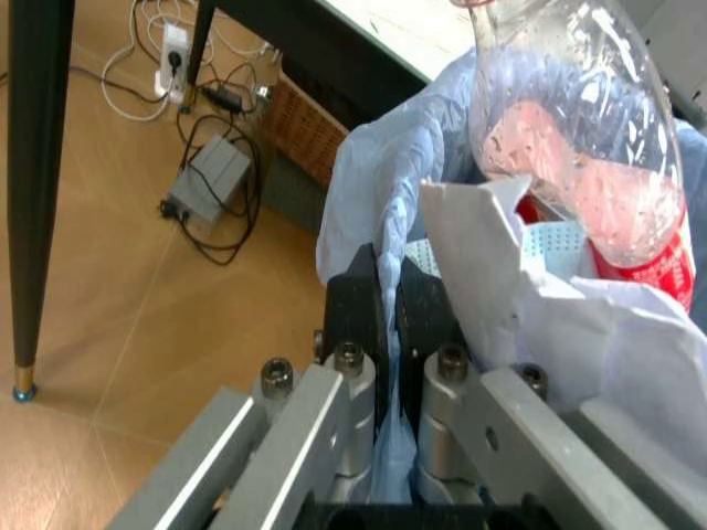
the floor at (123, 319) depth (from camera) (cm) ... 81
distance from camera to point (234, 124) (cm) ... 124
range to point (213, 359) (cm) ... 86
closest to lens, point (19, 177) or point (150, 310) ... point (19, 177)
